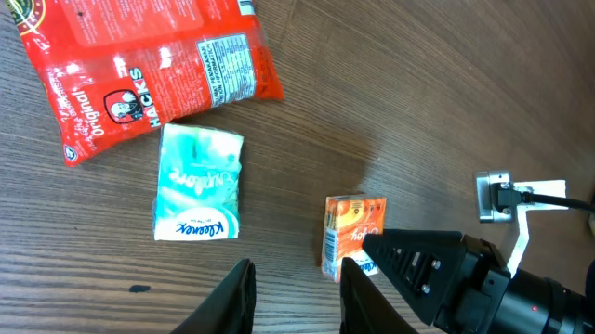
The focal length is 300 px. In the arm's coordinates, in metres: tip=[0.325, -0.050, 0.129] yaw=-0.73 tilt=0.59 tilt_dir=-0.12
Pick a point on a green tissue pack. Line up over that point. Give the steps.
Green tissue pack: pixel (198, 181)
Where the gripper would land: (212, 199)
Gap right in the image ≈ -0.008 m
Gap up in the image ≈ 0.012 m
Image right, in the arm's axes = (cos(yaw), sin(yaw)) = (cos(-0.73), sin(-0.73)) = (0.745, -0.667)
Image up, in the arm's axes = (-sin(yaw), cos(yaw)) = (0.667, 0.745)
Move = gap right × image right + gap up × image up = -0.008 × (0.745, -0.667) + 0.012 × (0.667, 0.745) = (0.002, 0.014) m
Target = tip + move = (0.325, -0.050) + (0.002, 0.014) = (0.327, -0.036) m
Distance to move = √(0.002² + 0.014²) = 0.014 m
Lined up before the move (within 0.02 m)? 0.014 < 0.02, so yes
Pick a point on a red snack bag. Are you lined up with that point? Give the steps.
Red snack bag: pixel (139, 64)
Where the gripper would land: (212, 199)
Gap right in the image ≈ -0.038 m
Gap up in the image ≈ 0.079 m
Image right, in the arm's axes = (cos(yaw), sin(yaw)) = (cos(-0.73), sin(-0.73)) = (0.745, -0.667)
Image up, in the arm's axes = (-sin(yaw), cos(yaw)) = (0.667, 0.745)
Move = gap right × image right + gap up × image up = -0.038 × (0.745, -0.667) + 0.079 × (0.667, 0.745) = (0.024, 0.084) m
Target = tip + move = (0.325, -0.050) + (0.024, 0.084) = (0.349, 0.034) m
Distance to move = √(0.024² + 0.084²) = 0.087 m
Lined up (within 0.02 m)? 0.087 ≥ 0.02, so no
